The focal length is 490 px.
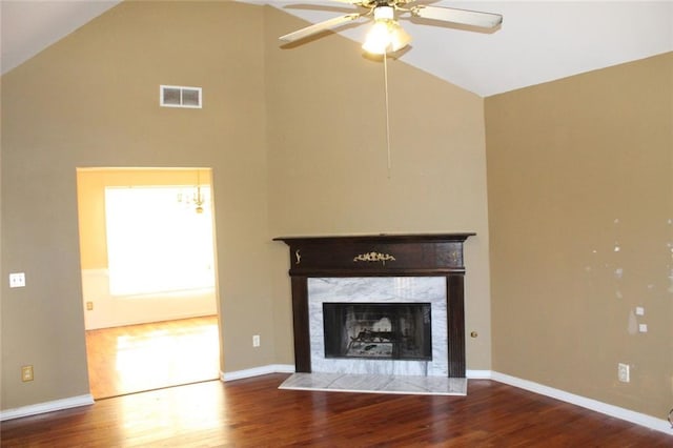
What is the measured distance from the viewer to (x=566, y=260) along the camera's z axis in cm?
390

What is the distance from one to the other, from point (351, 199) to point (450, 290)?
1246mm

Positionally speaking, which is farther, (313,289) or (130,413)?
(313,289)

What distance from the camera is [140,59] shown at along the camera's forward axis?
4.34 meters

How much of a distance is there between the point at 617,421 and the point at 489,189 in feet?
6.71

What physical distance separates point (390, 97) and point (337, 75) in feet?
1.86

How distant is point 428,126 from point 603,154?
4.87ft

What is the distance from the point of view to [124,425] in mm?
3736

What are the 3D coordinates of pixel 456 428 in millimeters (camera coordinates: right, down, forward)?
(854, 1451, 3500)

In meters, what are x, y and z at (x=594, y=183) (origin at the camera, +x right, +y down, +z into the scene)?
(1.92, -0.30, 3.68)

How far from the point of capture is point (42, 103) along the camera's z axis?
13.2ft

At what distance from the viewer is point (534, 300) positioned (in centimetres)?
414

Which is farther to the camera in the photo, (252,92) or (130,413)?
(252,92)

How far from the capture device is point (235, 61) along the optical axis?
4695 millimetres

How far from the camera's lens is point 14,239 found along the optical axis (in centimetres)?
394

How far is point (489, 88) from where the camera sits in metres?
4.28

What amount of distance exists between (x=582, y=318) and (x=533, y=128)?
61.3 inches

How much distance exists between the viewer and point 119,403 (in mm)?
4188

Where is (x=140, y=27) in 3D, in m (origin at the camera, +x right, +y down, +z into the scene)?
(-1.72, -1.72, 4.32)

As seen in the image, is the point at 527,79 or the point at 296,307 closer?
the point at 527,79

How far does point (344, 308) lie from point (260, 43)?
2706 mm
